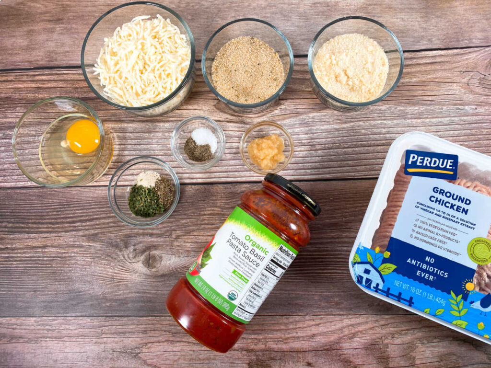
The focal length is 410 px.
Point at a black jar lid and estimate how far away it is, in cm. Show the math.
Location: (294, 191)
Edges: (268, 174), (320, 211)
Size in pixels = √((320 − 268)² + (211 − 174)²) = 64 px
Real size ≈ 5.9 cm
Distance from the camera = focal length × real size / size in pixels = 410 × 5.9 / 64 = 37.8 cm
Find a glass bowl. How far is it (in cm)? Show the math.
Location: (50, 140)
Edges: (17, 122), (106, 169)
Size in pixels = √((106 − 17)² + (169 − 122)²) = 101 px
Real size ≈ 11.3 cm
Distance from the camera = focal length × real size / size in pixels = 410 × 11.3 / 101 = 45.9 cm
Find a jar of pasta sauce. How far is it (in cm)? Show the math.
Location: (242, 263)
Edges: (191, 335), (297, 187)
Size in pixels = √((297 − 191)² + (335 − 187)²) = 182 px
Real size ≈ 17.1 cm
Distance from the camera = focal length × real size / size in pixels = 410 × 17.1 / 182 = 38.5 cm
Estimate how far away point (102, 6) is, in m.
0.472
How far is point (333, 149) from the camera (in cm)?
45.5
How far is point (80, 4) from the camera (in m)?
0.474
